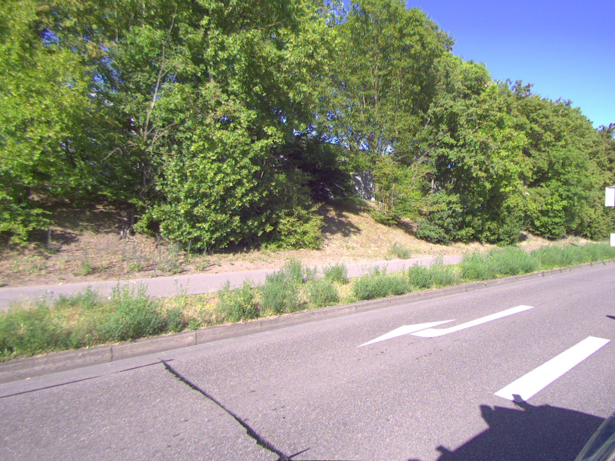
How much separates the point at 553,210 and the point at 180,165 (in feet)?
87.8

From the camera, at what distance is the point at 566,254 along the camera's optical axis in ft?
47.4

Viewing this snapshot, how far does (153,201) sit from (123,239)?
1.32 metres

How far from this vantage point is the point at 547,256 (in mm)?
13658

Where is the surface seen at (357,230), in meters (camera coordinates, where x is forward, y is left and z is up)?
(16.45, -2.17, 0.00)

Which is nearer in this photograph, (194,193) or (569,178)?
(194,193)

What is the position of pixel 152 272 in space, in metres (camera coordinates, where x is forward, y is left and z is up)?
(8.79, 3.52, -0.93)

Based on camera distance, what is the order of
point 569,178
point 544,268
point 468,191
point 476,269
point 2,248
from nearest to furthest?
point 2,248 → point 476,269 → point 544,268 → point 468,191 → point 569,178

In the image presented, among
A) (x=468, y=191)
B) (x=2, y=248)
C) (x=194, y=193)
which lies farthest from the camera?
(x=468, y=191)

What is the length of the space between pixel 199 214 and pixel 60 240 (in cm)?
326

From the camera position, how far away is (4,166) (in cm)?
825

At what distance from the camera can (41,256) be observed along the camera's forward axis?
8.58m

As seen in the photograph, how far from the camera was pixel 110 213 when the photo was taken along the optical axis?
36.8 feet

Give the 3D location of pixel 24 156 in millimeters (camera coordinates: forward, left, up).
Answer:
(8380, 6126, 1546)

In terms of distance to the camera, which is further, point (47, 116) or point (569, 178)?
point (569, 178)

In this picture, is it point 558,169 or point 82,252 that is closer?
point 82,252

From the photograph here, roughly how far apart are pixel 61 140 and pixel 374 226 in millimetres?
12353

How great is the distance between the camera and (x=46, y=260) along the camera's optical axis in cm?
847

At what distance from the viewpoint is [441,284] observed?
903cm

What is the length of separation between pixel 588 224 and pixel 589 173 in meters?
8.13

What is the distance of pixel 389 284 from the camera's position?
7.78m

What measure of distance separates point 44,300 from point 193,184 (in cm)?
482

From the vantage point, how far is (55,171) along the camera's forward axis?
29.3 feet
